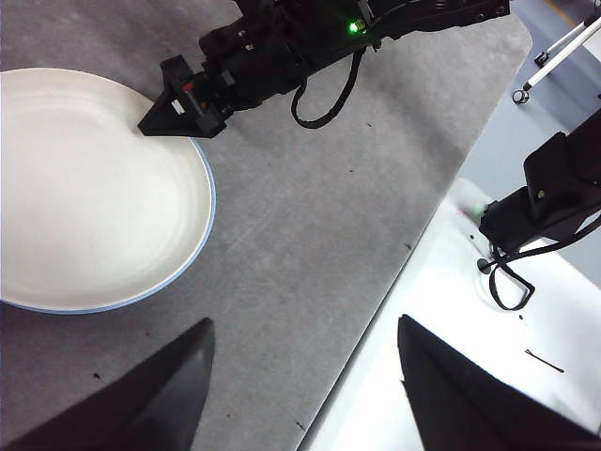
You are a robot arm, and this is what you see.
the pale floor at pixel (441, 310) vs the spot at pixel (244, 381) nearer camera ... spot at pixel (244, 381)
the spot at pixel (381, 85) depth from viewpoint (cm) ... 56.4
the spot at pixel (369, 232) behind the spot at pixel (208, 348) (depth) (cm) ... 34.0
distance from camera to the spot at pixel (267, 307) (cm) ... 37.3
